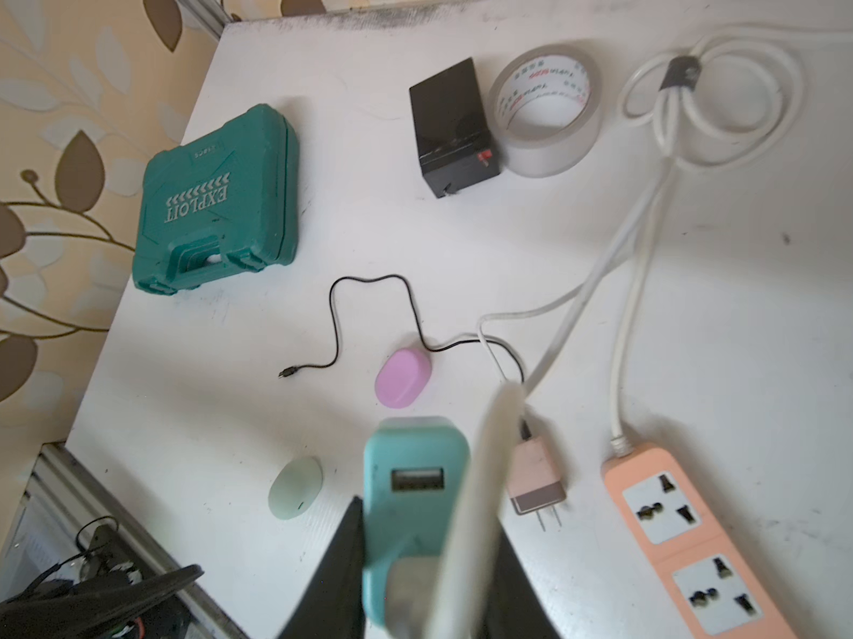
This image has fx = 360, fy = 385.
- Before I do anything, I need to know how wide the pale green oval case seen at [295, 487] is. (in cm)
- 4.9 cm
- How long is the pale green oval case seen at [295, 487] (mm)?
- 75 mm
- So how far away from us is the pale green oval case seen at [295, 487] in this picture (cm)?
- 38.1 cm
